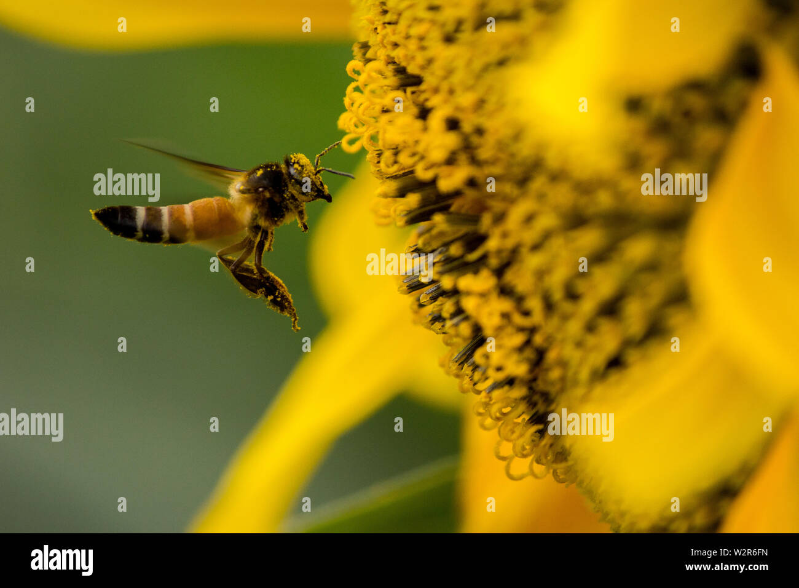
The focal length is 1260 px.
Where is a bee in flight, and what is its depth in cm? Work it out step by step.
Position in the image: (233, 218)
Opposite edges: (99, 222), (353, 177)
Span in the image = √((353 - 99)² + (222 - 177)²) = 258 px
Real span ≈ 1.8 cm
Distance from the camera = focal length × real span / span in the image = 1260 × 1.8 / 258 = 8.8 cm
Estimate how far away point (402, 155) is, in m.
0.090
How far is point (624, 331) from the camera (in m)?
0.085
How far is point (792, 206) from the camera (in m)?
0.075
